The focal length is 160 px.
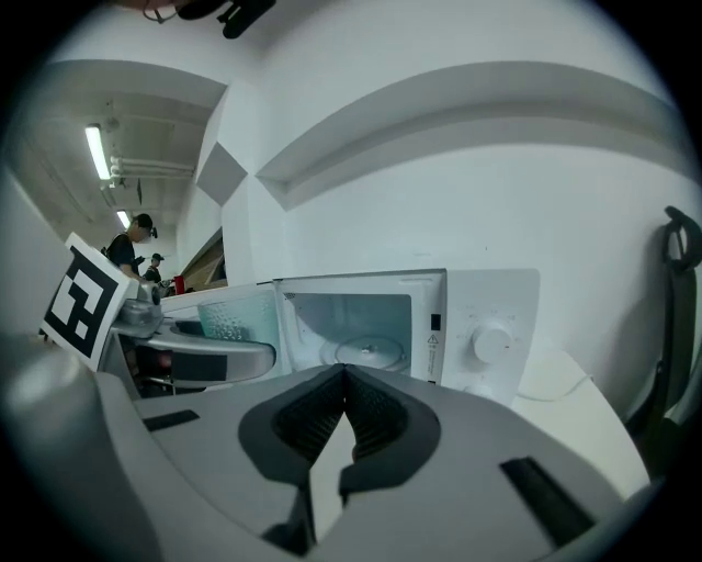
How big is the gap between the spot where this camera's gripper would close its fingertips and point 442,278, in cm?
14.8

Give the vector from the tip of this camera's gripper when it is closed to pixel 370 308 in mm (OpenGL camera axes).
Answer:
(70, -38, -429)

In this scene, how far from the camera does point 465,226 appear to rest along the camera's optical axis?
0.370m

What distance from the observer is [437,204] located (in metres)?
0.399

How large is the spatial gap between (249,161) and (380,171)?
566mm

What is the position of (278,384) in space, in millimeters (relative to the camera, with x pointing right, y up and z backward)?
(-37, -52, -72)

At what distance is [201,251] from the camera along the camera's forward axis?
1507mm

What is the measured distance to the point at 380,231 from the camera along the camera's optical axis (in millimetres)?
500

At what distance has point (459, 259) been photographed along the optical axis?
393 mm

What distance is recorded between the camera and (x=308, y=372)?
9.0 cm

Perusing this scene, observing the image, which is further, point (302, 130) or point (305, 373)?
point (302, 130)

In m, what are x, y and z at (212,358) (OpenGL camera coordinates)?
(-0.093, -0.052, -0.086)

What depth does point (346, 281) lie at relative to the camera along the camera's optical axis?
255 mm

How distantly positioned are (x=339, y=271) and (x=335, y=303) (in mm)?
122

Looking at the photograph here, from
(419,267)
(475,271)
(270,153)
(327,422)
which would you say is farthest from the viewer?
(270,153)

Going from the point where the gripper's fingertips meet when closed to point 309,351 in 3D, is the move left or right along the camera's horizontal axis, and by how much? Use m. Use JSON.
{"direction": "left", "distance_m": 0.100}

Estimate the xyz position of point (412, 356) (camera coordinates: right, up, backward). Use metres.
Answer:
(0.088, -0.106, -0.215)

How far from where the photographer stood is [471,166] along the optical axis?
1.082 feet

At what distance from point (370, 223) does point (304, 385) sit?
50.8cm

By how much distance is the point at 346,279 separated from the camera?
254 millimetres

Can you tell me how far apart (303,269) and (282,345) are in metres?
0.404

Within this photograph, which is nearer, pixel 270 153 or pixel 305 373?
pixel 305 373

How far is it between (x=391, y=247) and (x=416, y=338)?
1.097 ft

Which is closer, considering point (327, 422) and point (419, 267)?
point (327, 422)

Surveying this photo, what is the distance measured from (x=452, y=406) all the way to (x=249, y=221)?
75.8 cm

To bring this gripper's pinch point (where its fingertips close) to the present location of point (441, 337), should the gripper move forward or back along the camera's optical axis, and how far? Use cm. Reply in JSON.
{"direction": "forward", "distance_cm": 8.3}

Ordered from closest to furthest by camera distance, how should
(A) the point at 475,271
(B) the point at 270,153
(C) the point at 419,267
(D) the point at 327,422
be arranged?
(D) the point at 327,422 → (A) the point at 475,271 → (C) the point at 419,267 → (B) the point at 270,153
